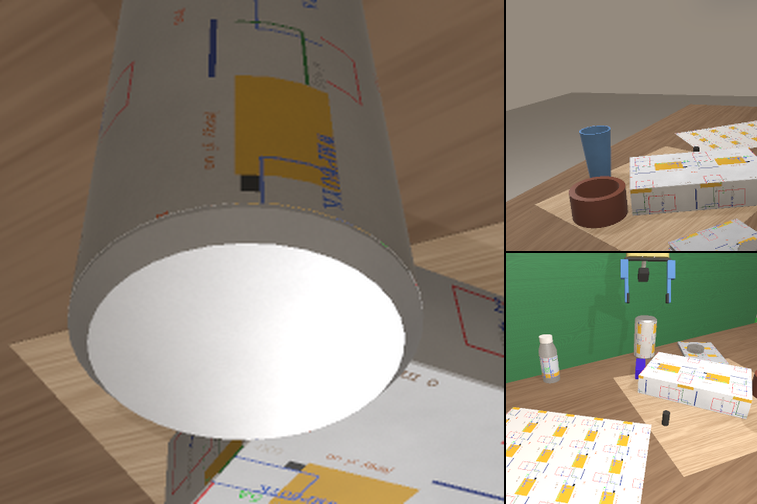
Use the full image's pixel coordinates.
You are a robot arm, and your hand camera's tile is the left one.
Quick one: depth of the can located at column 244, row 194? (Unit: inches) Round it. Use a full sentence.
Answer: Relative to the camera, the can located at column 244, row 194 sits at a depth of 5 in.
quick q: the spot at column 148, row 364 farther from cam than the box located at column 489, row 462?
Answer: no
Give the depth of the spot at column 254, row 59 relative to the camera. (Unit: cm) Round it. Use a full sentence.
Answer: The camera is separated from the spot at column 254, row 59 by 16 cm.
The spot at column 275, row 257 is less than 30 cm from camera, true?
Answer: yes
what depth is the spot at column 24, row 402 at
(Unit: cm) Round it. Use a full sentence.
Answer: The range from the camera to the spot at column 24, row 402 is 37 cm.
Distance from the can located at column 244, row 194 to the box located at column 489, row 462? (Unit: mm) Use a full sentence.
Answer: The real-world distance between the box located at column 489, row 462 and the can located at column 244, row 194 is approximately 228 mm.
